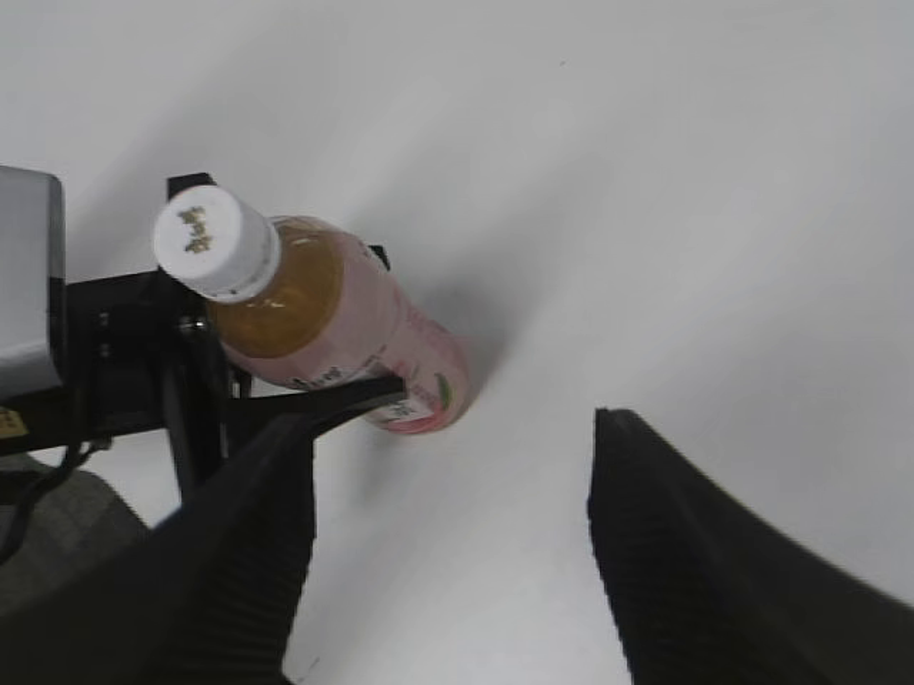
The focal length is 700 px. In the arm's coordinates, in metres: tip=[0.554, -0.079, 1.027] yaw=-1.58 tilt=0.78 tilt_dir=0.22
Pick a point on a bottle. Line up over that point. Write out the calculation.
Bottle: at (309, 313)
Spot straight below the gripper: (552, 523)
Error right in the image ≈ -0.064 m
Error up in the image ≈ 0.059 m
Image right, in the arm's axes = (cos(yaw), sin(yaw)) = (cos(-1.58), sin(-1.58)) = (-0.009, -1.000)
Image up, in the arm's axes = (-sin(yaw), cos(yaw)) = (1.000, -0.009)
Move = error right × image right + error up × image up = -0.064 × (-0.009, -1.000) + 0.059 × (1.000, -0.009) = (0.060, 0.063) m
Target = tip + move = (0.554, -0.079) + (0.060, 0.063) = (0.614, -0.016) m
Length of the move = √(0.060² + 0.063²) = 0.087 m
Lined up before moving (within 0.02 m)? 0.087 ≥ 0.02, so no
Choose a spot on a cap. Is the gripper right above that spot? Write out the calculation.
Cap: at (214, 243)
Spot straight below the gripper: (552, 523)
Error right in the image ≈ -0.076 m
Error up in the image ≈ 0.068 m
Image right, in the arm's axes = (cos(yaw), sin(yaw)) = (cos(-1.58), sin(-1.58)) = (-0.009, -1.000)
Image up, in the arm's axes = (-sin(yaw), cos(yaw)) = (1.000, -0.009)
Move = error right × image right + error up × image up = -0.076 × (-0.009, -1.000) + 0.068 × (1.000, -0.009) = (0.069, 0.075) m
Target = tip + move = (0.554, -0.079) + (0.069, 0.075) = (0.623, -0.004) m
Length of the move = √(0.069² + 0.075²) = 0.102 m
Lined up (within 0.02 m)? 0.102 ≥ 0.02, so no
